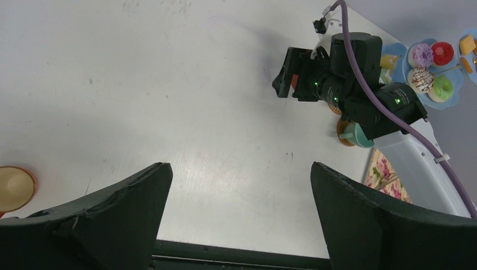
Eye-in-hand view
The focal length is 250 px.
what sideways move puts the gripper in line with the cup at column 17, row 179 (m)? Roughly is fine. Tell me briefly.
=> Around 0.32 meters left.
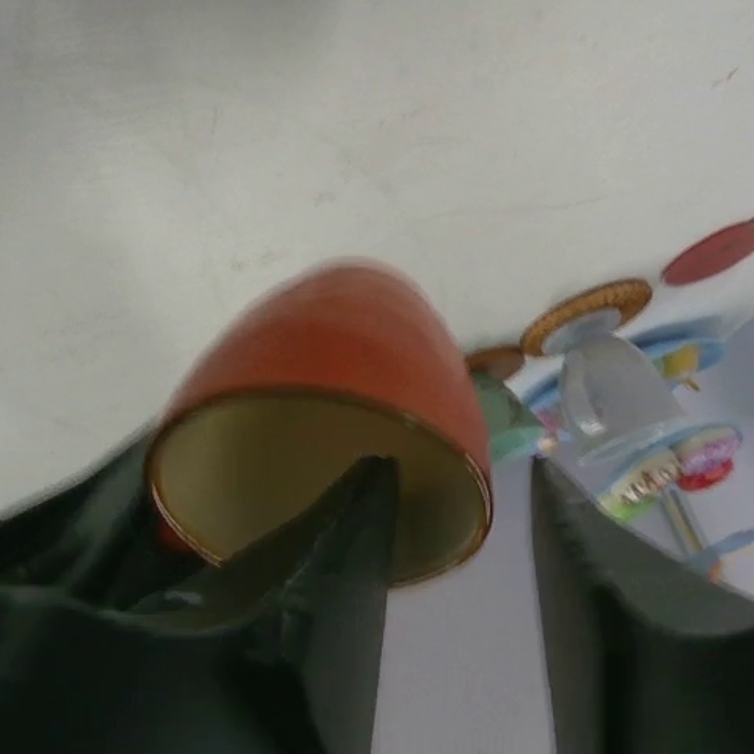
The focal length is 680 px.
what sideways move puts the gripper in line with the red coaster at column 710, row 258 (m)? Roughly is fine. Tell me briefly.
=> Around 0.19 meters right.
